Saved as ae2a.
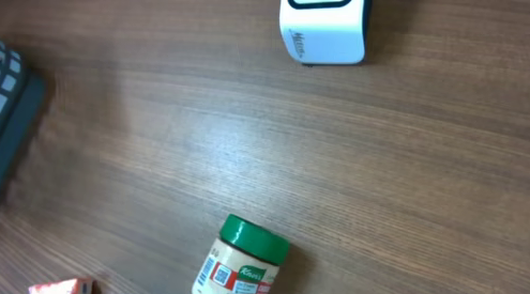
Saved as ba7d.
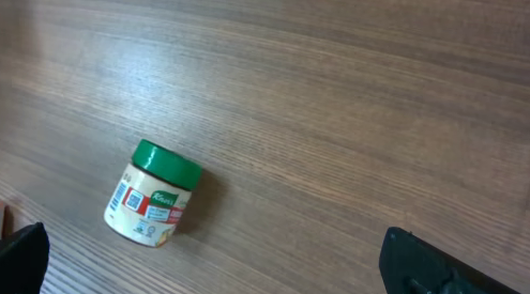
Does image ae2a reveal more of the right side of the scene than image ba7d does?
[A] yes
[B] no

B

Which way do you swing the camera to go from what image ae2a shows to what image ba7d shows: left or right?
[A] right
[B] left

A

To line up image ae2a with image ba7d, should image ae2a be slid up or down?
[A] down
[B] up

B

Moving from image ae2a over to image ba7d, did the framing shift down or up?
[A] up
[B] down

B

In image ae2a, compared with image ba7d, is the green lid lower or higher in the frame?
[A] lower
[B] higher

A

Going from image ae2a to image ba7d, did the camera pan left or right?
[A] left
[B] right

B

